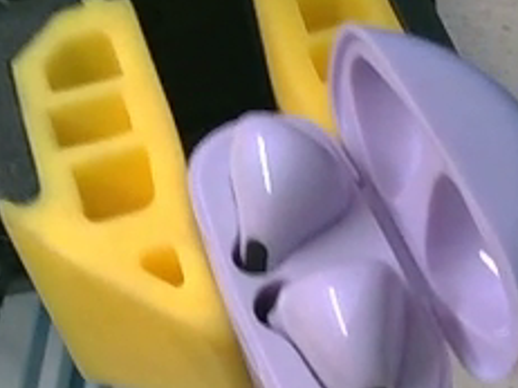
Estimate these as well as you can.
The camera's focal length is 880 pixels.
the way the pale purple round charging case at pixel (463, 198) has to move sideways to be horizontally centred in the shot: left.
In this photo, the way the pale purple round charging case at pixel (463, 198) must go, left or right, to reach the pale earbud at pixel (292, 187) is left.
